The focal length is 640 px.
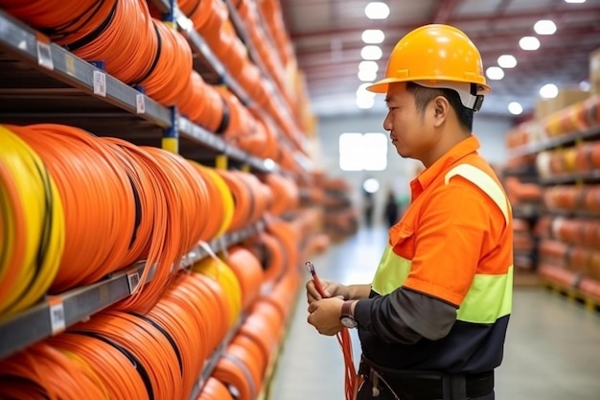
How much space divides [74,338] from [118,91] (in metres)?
0.84

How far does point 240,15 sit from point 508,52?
9139 mm

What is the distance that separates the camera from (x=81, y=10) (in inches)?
69.9

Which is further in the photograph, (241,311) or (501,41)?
(501,41)

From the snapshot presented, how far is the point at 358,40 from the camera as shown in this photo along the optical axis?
17.1 metres

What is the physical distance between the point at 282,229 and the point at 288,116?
373cm

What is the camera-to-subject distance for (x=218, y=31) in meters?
3.97

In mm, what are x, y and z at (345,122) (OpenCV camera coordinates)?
(2227, -3797, 31328)

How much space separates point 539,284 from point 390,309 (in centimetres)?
933

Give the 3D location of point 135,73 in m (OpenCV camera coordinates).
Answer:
(-0.64, -0.49, 2.50)

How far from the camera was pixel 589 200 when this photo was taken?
8109 millimetres

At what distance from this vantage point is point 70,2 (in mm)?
1682

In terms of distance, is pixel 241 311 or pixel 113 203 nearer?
pixel 113 203

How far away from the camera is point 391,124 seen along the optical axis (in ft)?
7.09

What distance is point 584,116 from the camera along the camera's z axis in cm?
826

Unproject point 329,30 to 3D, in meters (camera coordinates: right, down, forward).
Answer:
(0.74, -4.27, 16.12)

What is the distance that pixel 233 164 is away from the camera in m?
5.79

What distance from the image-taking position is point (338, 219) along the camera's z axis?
893 inches

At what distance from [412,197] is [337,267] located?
10.5 m

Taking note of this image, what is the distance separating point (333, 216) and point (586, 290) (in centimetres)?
1487

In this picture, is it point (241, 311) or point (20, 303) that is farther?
point (241, 311)

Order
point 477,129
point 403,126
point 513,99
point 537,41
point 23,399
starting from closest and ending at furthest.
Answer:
1. point 23,399
2. point 403,126
3. point 537,41
4. point 513,99
5. point 477,129

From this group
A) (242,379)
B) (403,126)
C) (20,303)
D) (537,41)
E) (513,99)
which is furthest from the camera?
(513,99)
